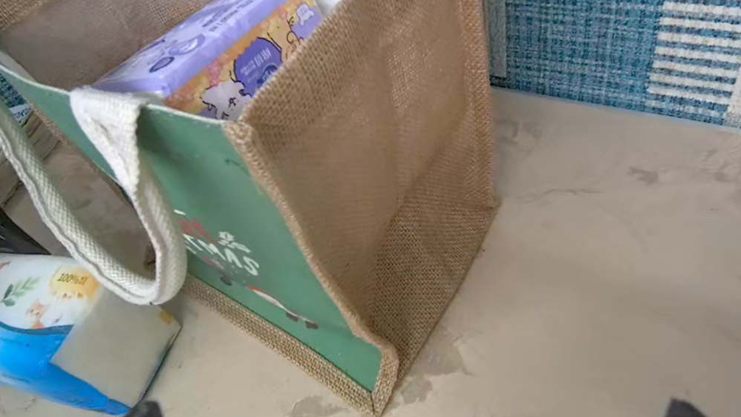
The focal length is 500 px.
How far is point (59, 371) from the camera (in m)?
0.294
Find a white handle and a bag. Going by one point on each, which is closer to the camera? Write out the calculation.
White handle: pixel (107, 112), depth ~ 18.2 cm
Bag: pixel (325, 202), depth ~ 22.7 cm
Comparison: 18.2 < 22.7
Closer: white handle
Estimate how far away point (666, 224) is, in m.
0.379
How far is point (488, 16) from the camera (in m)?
0.514
